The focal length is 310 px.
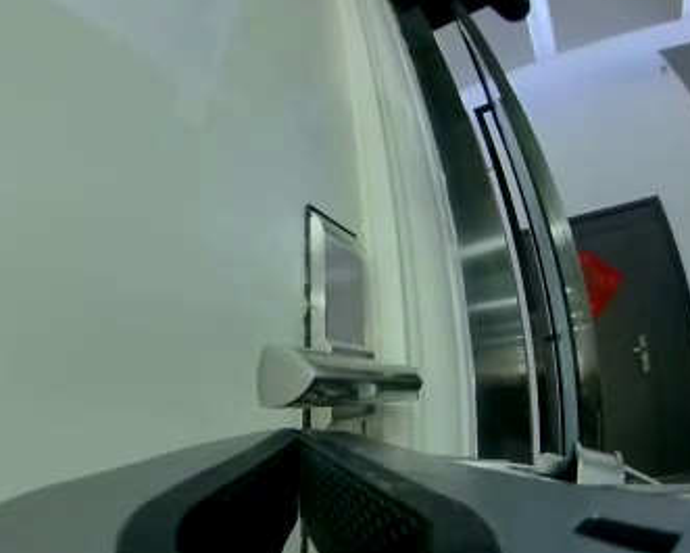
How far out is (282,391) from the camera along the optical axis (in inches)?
3.71

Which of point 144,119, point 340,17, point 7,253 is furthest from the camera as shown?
point 340,17

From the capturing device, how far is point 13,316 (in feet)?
0.236

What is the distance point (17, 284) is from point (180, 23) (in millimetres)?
194

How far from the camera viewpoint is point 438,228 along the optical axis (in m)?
0.361

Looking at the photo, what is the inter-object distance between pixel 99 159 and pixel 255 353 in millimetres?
127

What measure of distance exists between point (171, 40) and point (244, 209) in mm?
121

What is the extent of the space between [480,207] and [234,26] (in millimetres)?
531

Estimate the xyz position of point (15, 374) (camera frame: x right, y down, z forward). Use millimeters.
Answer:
(-110, 34, 69)

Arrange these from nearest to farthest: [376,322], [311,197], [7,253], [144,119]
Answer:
[7,253], [144,119], [311,197], [376,322]

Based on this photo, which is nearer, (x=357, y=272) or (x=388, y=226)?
(x=357, y=272)

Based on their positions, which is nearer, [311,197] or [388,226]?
[311,197]

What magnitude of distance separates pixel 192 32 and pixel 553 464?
14.96 inches

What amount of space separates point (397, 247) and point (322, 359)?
0.671 ft

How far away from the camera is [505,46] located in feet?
7.875

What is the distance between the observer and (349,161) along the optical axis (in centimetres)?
32.1

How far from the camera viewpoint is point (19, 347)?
0.072 meters

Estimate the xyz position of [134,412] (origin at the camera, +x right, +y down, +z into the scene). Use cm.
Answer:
(-8.4, 5.6, 10.3)

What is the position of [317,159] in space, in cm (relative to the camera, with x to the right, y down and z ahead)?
(-2.2, -10.3, 26.8)

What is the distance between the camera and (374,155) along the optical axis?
13.17 inches

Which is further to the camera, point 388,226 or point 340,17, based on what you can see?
point 340,17

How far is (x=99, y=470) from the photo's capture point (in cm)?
8.5

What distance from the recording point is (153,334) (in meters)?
0.119
